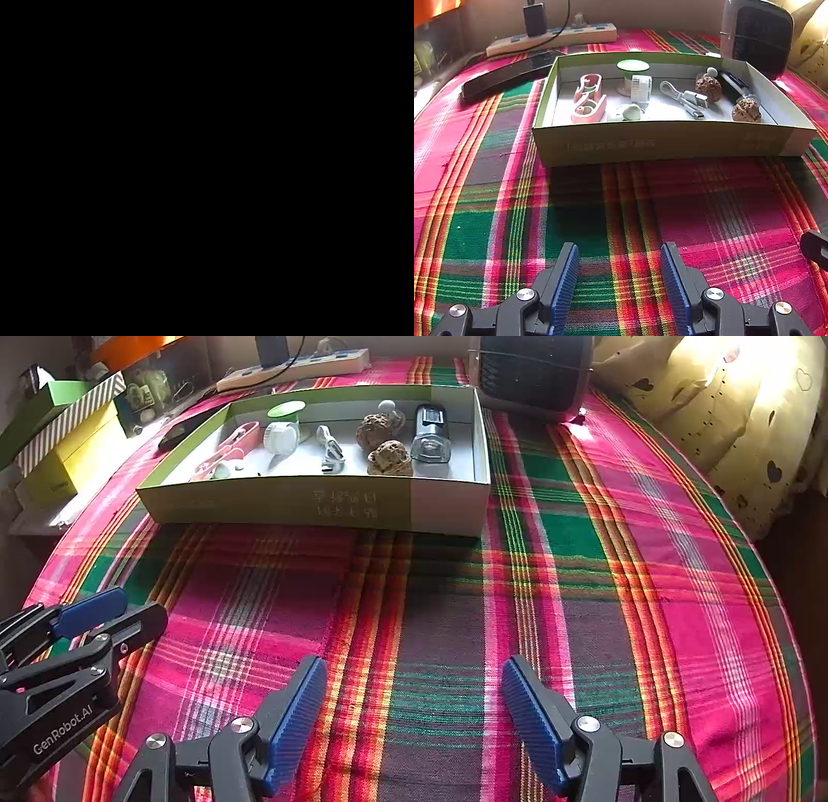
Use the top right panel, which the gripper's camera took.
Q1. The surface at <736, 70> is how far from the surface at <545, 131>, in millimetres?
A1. 258 mm

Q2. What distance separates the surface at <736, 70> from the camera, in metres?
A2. 0.268 m

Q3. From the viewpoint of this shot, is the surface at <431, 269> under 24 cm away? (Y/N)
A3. Y

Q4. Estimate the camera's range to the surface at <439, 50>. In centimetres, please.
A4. 36.7 cm

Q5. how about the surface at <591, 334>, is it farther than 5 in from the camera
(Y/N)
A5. N

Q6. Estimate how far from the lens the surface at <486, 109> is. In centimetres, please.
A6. 23.5 cm

